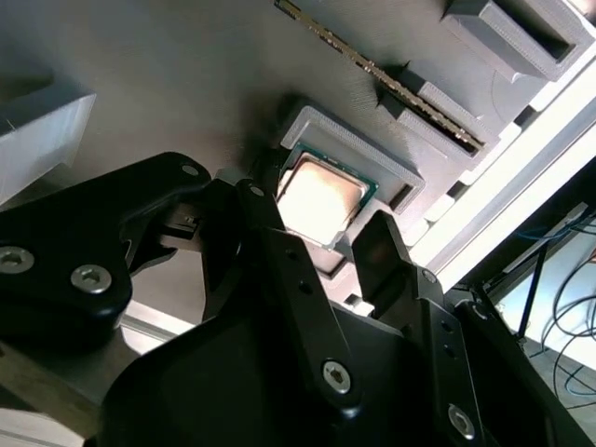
**Question:** How far off is the spot at pixel x=283, y=210 from whoever took this picture, in centimetres? Reply in plain English.
**Answer:** Somewhere near 15 cm.

**Question:** Could you estimate how far the spot at pixel x=546, y=301 is from the camera, in centimetres? Reply in plain English.
**Answer:** Approximately 119 cm.

**Question:** Could you estimate how far the spot at pixel x=52, y=66 is from the camera, in centimetres? Reply in plain English.
**Answer:** It's about 13 cm away.

**Question:** What's the distance between the spot at pixel x=283, y=210 and the spot at pixel x=257, y=19, in centimetres? Reply in plain English.
**Answer:** roughly 7 cm

**Question:** Give me the range from the camera to the spot at pixel x=262, y=35. Report lengths in centimetres. Reply in plain English.
**Answer:** I'd estimate 13 cm.

**Question:** What's the distance to the spot at pixel x=257, y=19 from the camera position, in centimetres? Reply in plain English.
**Answer:** Depth: 13 cm.

**Question:** How far away from the viewer does the spot at pixel x=239, y=155 sit, in centimetres? Reply in plain English.
**Answer:** It's roughly 15 cm from the lens.

**Question:** Checking: how far is the spot at pixel x=481, y=88 from my camera right now, in centimetres? Reply in plain English.
**Answer:** 14 cm or so.

